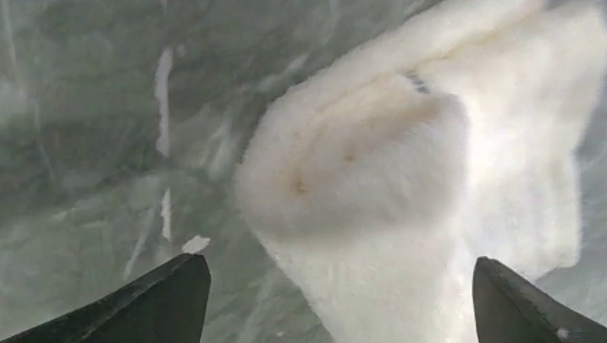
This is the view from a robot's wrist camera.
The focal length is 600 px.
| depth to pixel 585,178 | 12.2in |
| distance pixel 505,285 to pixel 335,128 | 3.3in |
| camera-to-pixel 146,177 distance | 6.9in |
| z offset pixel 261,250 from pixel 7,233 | 1.9in |
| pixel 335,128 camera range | 7.3in |
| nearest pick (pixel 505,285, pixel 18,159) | Pixel 505,285 |
